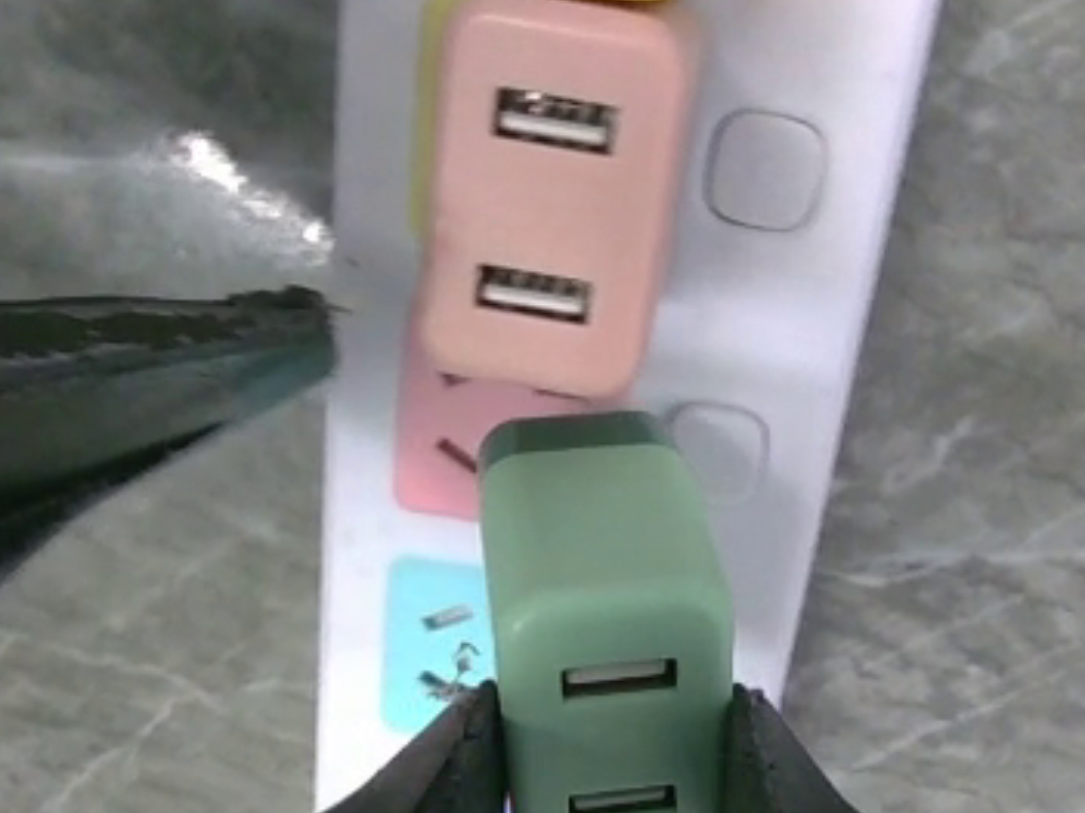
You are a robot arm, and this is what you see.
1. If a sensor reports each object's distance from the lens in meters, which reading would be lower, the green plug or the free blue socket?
the green plug
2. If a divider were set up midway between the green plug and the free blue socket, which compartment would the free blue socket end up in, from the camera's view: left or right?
left
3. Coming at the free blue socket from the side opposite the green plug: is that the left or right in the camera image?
left
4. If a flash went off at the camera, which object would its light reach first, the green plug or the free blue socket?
the green plug
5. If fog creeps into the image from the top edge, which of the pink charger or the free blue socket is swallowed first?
the pink charger
